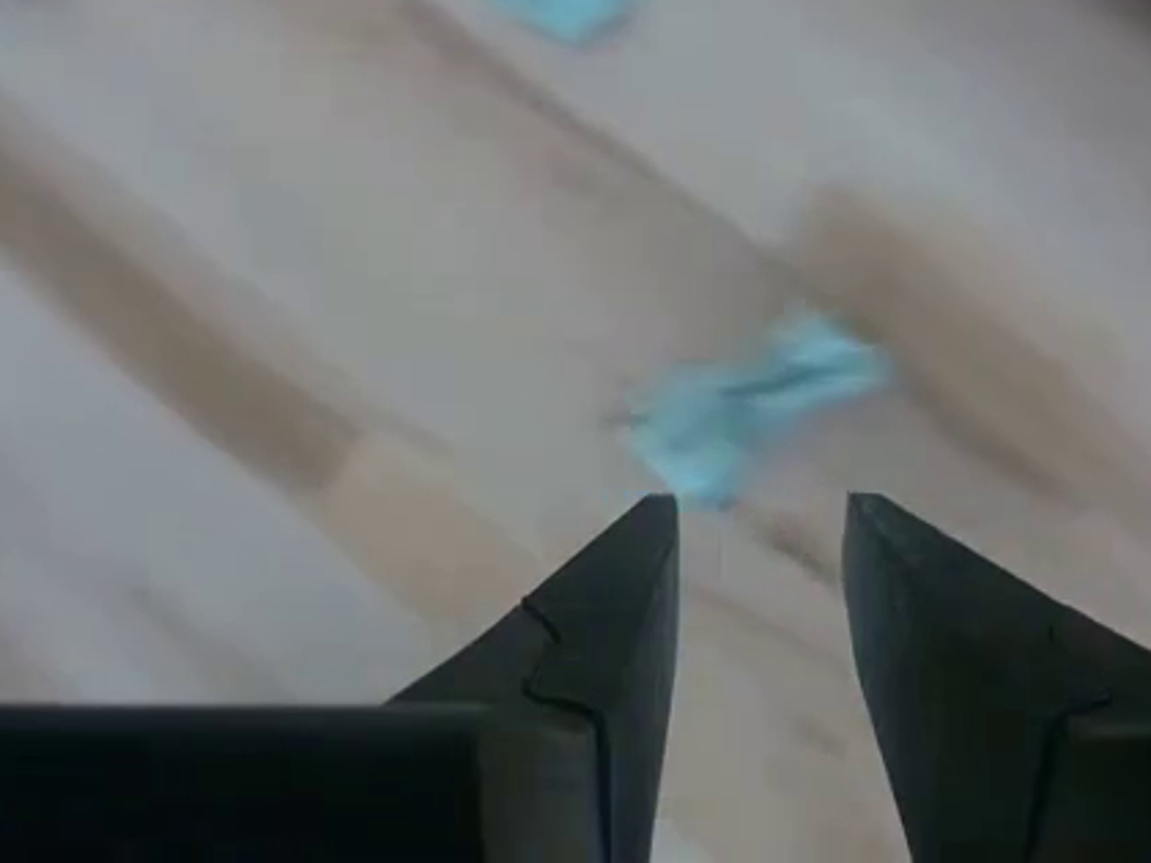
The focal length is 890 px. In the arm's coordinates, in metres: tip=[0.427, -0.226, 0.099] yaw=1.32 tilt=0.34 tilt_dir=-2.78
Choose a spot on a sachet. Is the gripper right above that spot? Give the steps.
Sachet: pixel (744, 406)
Spot straight below the gripper: (810, 420)
Gap right in the picture ≈ -0.014 m
Gap up in the picture ≈ 0.004 m
Picture right, in the arm's axes = (cos(yaw), sin(yaw)) = (cos(1.32), sin(1.32)) = (0.248, 0.969)
Picture up, in the arm's axes = (-sin(yaw), cos(yaw)) = (-0.969, 0.248)
Move = gap right * picture right + gap up * picture up = -0.014 * (0.248, 0.969) + 0.004 * (-0.969, 0.248) = (-0.007, -0.013) m
New position = tip + move = (0.427, -0.226) + (-0.007, -0.013) = (0.420, -0.239) m
Length of the move = sqrt((-0.007)^2 + (-0.013)^2) = 0.015 m
Lined up (within 0.02 m)? 0.015 < 0.02, so yes
